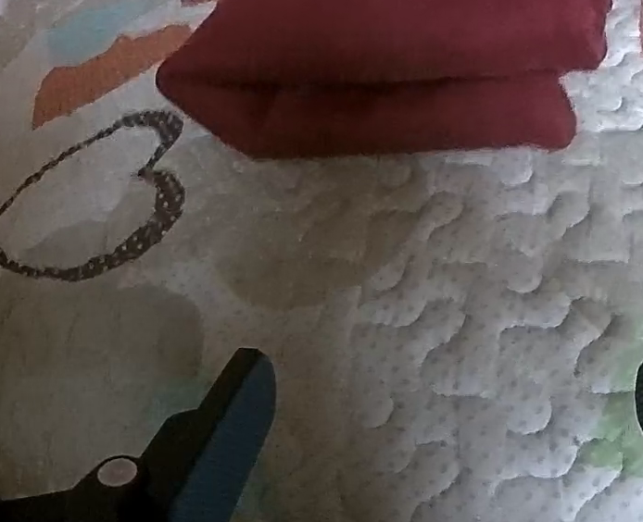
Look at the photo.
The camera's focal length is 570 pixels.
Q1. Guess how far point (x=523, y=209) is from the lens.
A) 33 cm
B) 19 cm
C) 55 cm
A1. B

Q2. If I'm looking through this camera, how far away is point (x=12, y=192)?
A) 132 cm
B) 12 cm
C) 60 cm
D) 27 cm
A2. D

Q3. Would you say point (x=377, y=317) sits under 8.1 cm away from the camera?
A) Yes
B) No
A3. B

